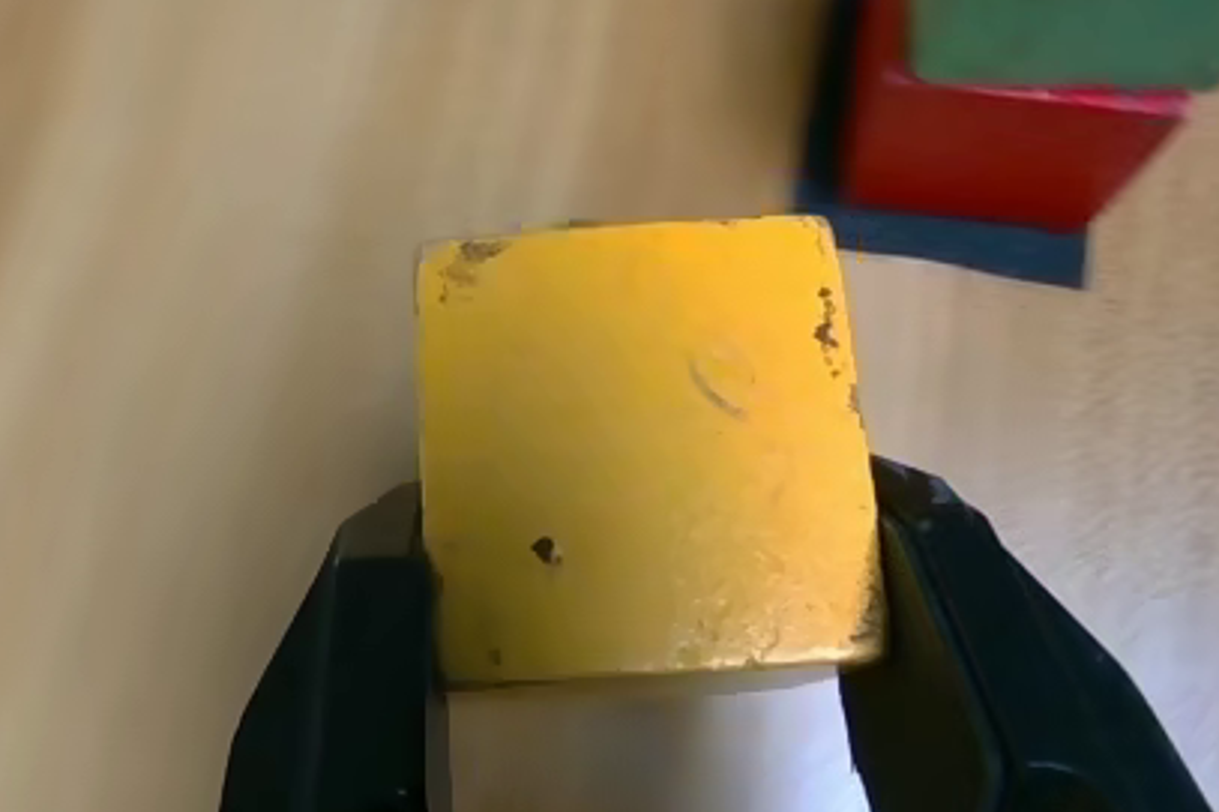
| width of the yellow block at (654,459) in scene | 4 centimeters. |
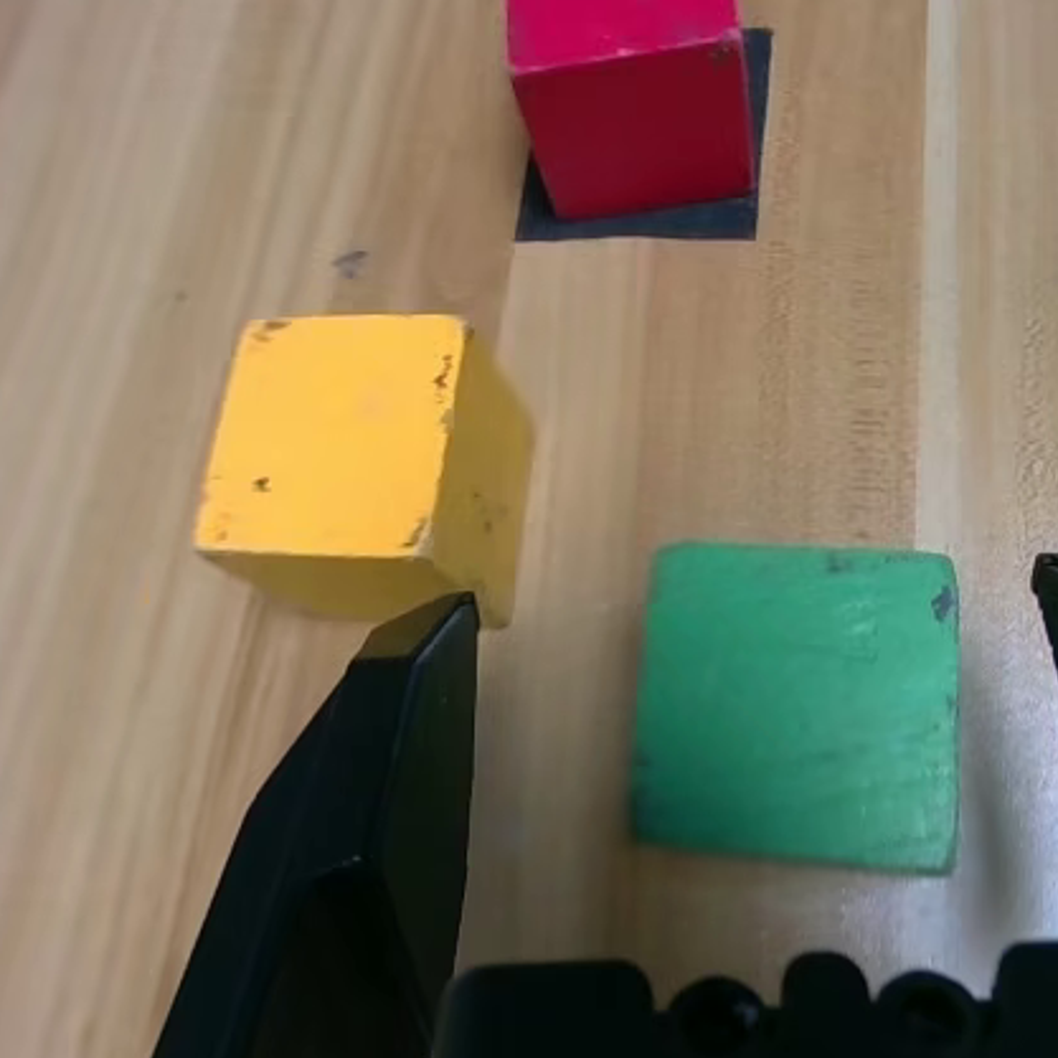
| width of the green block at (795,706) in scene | 4 centimeters. |
